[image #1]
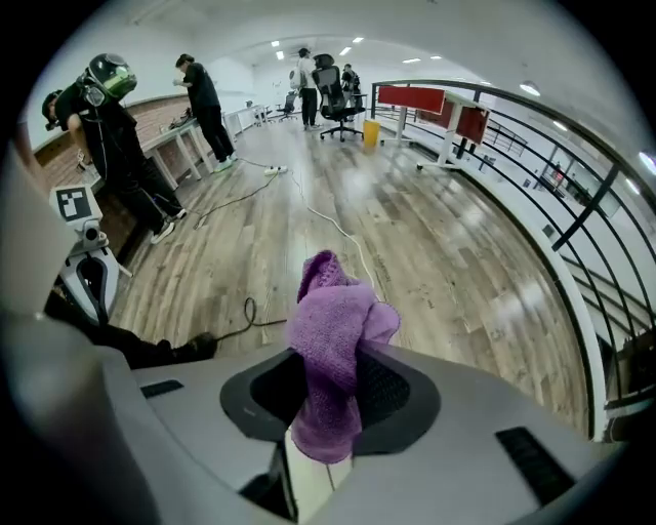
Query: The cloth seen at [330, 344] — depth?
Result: 0.074 m
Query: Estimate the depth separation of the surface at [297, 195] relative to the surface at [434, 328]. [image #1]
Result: 0.546 m
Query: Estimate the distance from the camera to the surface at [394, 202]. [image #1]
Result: 0.934 m
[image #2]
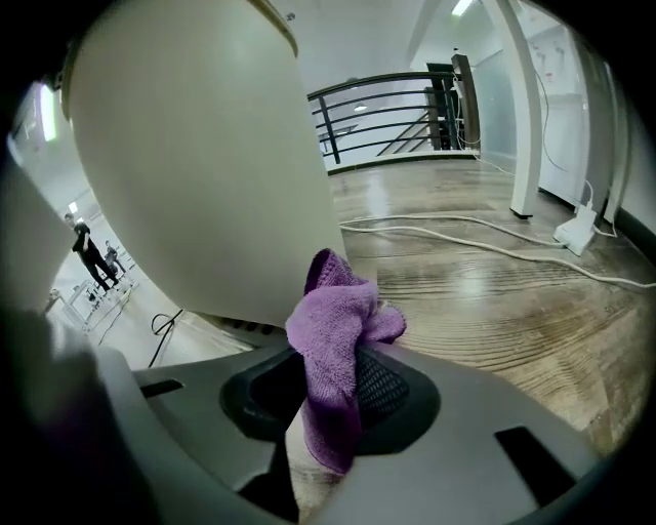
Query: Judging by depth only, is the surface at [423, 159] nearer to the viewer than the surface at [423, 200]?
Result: Nope
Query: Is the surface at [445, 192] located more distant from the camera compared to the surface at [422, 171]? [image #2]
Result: Nope
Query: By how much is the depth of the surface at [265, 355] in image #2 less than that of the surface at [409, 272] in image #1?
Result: 0.569 m
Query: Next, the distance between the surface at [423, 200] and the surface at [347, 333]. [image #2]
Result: 0.498 m
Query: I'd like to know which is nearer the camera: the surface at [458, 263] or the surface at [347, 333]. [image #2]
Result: The surface at [347, 333]
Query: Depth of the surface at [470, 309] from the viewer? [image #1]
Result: 0.514 m
